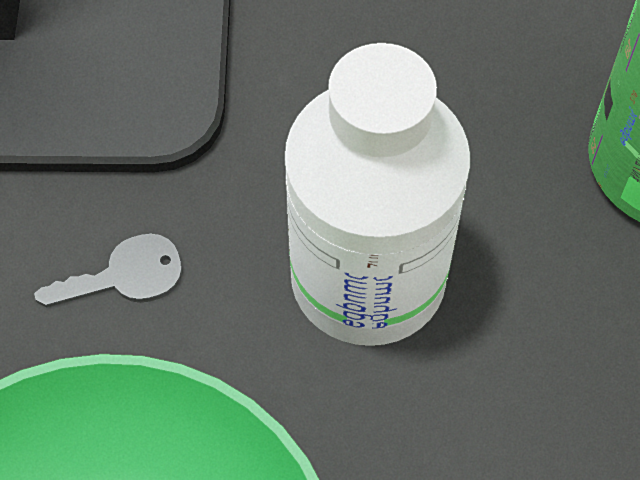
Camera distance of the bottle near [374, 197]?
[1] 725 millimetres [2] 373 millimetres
2
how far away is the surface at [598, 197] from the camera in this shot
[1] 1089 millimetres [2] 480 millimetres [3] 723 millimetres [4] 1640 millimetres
2
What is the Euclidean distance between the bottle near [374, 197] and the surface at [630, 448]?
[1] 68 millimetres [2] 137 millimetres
2
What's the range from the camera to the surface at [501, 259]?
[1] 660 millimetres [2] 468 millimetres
2
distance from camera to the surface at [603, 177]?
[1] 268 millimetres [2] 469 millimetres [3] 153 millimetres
2
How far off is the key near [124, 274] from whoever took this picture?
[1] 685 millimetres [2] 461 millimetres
2
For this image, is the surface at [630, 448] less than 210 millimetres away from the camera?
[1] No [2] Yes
1
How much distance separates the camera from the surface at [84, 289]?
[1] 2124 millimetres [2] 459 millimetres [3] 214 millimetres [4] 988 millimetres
2
